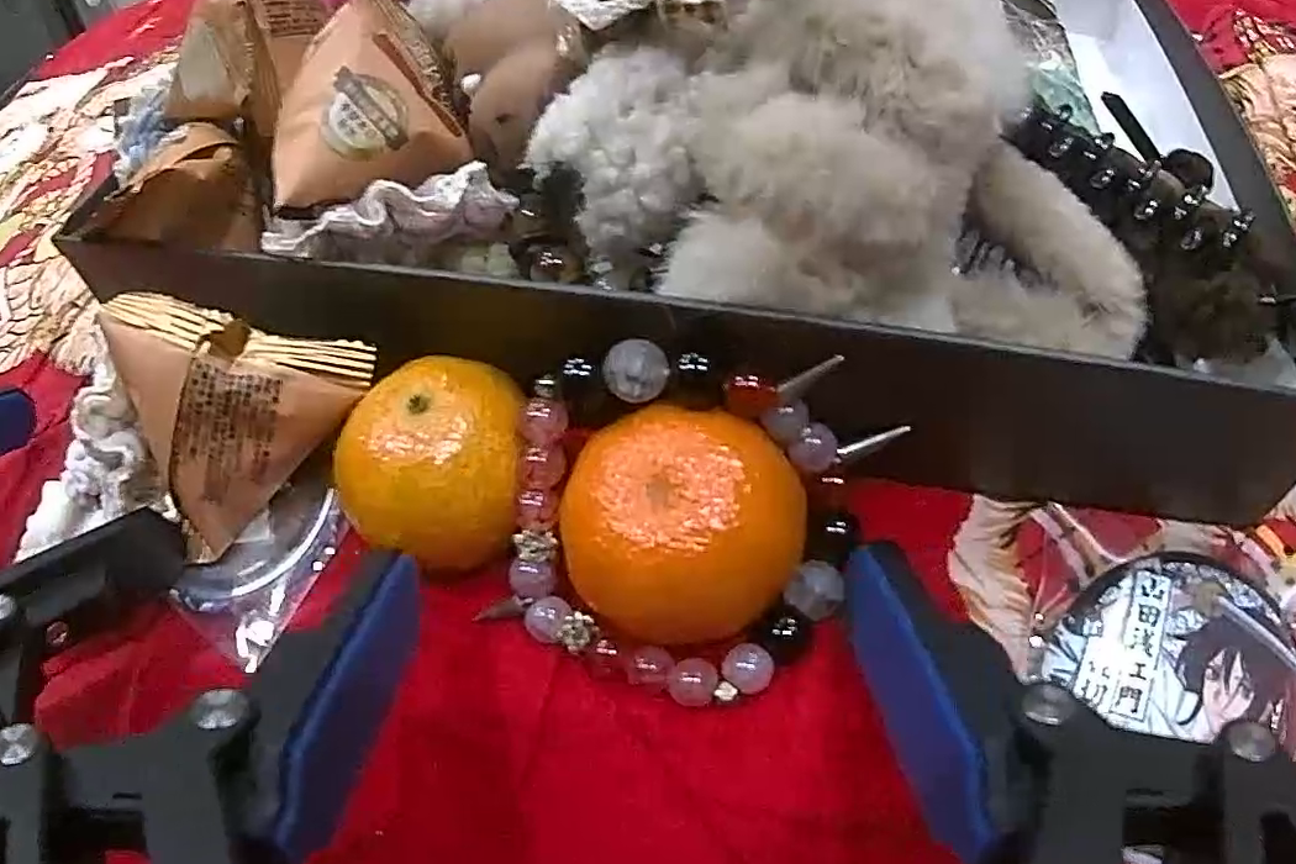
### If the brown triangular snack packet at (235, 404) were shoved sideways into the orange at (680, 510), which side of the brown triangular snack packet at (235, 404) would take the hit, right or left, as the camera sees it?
Right

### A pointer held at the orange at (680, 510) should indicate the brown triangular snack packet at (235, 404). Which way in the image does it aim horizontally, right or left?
Left

